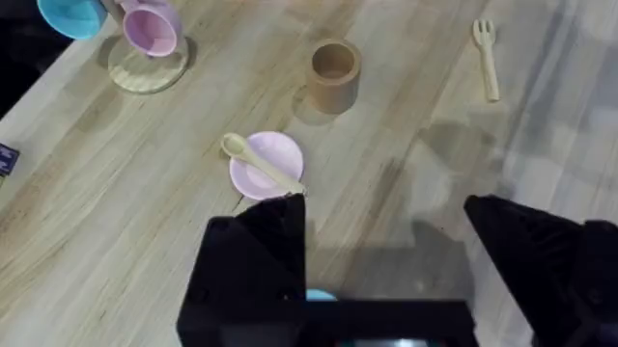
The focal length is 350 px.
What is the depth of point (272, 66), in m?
0.431
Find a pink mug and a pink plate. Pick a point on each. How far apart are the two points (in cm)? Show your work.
Pink mug: at (151, 27), depth ≈ 38.1 cm
Pink plate: at (278, 152), depth ≈ 38.5 cm
Gap in the image plane ≈ 19.3 cm
Depth gap = 38.5 − 38.1 = 0.4 cm
Distance = √(gap in the image plane² + depth gap²) = √(19.3² + 0.4²) = 19.3 cm
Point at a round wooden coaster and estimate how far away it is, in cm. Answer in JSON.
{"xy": [145, 70], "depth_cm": 42.8}
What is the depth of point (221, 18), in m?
0.461
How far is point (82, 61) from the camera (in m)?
0.450
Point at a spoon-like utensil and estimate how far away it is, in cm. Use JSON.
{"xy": [261, 165], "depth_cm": 37.1}
